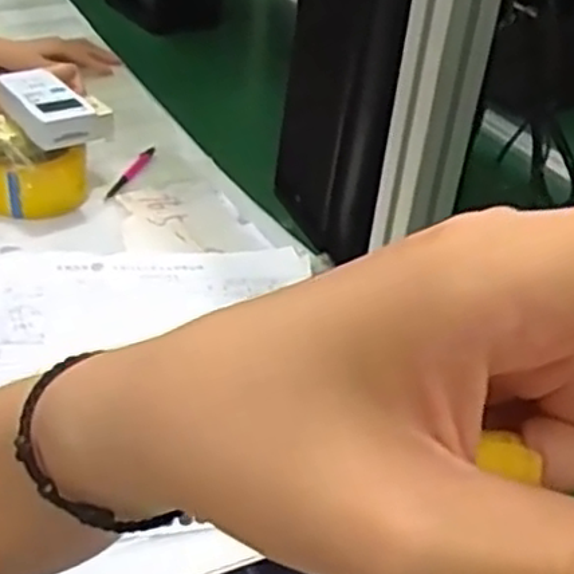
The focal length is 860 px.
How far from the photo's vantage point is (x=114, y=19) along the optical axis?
1.502 meters

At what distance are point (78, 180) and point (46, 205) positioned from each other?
0.144 ft

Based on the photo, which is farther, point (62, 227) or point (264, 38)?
point (264, 38)

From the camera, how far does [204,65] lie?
144.9cm

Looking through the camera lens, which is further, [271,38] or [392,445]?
[271,38]

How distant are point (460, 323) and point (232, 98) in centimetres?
129.3

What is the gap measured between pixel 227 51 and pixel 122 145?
1.635ft

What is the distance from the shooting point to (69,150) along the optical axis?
86.0 centimetres

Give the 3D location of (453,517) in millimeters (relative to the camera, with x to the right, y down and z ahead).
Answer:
(27, 37, 140)

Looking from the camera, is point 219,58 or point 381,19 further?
point 219,58

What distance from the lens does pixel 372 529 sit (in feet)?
0.462

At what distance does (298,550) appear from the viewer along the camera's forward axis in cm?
15.1

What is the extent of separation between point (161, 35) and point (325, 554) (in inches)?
57.28

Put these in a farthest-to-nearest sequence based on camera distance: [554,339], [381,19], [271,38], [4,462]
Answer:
[271,38], [381,19], [4,462], [554,339]

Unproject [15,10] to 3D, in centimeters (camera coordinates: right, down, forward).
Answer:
(-45.4, -46.3, 140.7)

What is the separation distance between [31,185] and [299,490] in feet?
2.513

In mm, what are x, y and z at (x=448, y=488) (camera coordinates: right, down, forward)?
(26, 33, 142)

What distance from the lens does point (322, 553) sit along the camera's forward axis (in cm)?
14.8

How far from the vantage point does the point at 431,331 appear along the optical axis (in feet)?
0.449

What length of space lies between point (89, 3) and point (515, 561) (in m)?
1.560

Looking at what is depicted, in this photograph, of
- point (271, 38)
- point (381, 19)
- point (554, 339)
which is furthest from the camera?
point (271, 38)

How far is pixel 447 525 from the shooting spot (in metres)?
0.139

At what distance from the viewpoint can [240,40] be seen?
145.2cm
